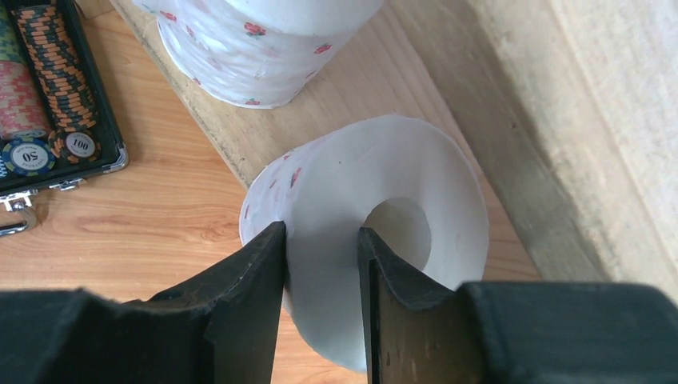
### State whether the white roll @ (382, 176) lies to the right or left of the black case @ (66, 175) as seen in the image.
Right.

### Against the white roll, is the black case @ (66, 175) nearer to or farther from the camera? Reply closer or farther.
Farther.

